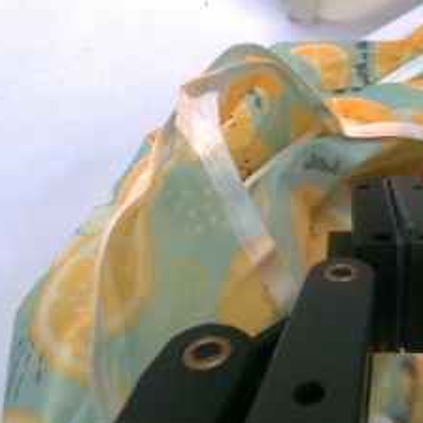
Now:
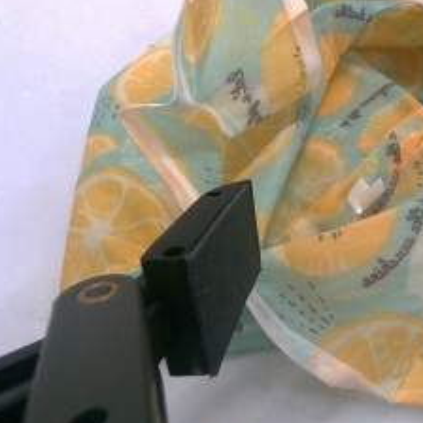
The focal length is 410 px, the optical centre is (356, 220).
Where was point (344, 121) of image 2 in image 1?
hidden
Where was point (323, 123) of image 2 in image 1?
hidden
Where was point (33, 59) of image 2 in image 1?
out of view
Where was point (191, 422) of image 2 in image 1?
out of view
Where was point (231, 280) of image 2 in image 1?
on the gripper
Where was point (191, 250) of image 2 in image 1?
on the gripper
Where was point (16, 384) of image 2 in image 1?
on the gripper
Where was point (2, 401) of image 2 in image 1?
on the gripper
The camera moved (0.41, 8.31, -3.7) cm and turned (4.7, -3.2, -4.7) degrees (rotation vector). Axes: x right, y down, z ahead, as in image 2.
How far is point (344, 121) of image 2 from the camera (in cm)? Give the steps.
Same point in image 1: hidden, so can't triangulate
Depth ≈ 16.8 cm
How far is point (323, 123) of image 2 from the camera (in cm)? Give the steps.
Same point in image 1: hidden, so can't triangulate
Depth ≈ 16.6 cm
